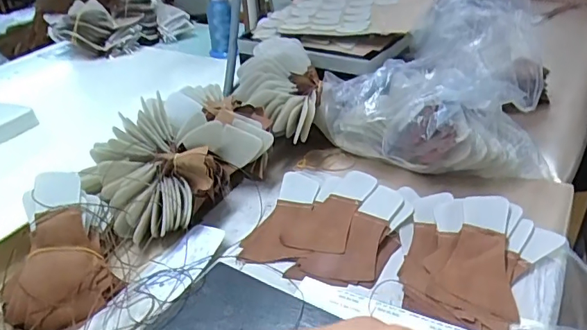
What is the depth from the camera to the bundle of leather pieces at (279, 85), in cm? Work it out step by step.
Edges: (295, 38), (295, 144)
Actual size across the view ~ 15.5 cm
Size in pixels = 144 - 38 = 106 px
Focal length ~ 480 px
Depth = focal length * actual size / size in pixels = 480 * 15.5 / 106 = 70.2 cm
